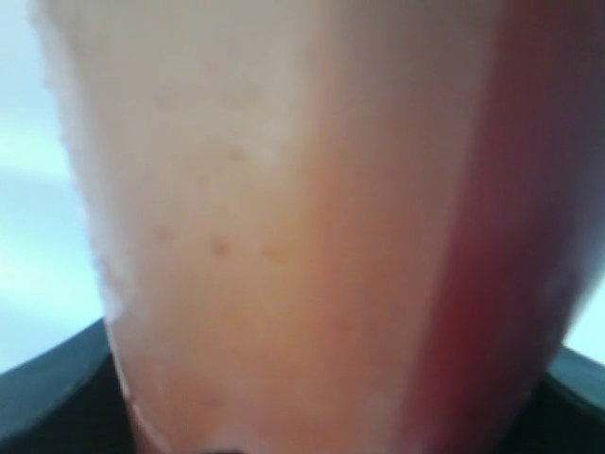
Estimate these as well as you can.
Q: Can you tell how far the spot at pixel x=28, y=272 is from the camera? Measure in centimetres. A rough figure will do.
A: Roughly 44 centimetres
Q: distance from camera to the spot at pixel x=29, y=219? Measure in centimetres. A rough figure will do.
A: Roughly 45 centimetres
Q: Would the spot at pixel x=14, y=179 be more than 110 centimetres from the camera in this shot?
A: No
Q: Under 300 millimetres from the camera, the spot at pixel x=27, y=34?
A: No
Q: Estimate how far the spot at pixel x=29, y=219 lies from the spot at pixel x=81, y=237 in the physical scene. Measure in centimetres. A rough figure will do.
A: Roughly 5 centimetres
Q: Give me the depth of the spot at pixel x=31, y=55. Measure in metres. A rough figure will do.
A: Roughly 0.45 metres
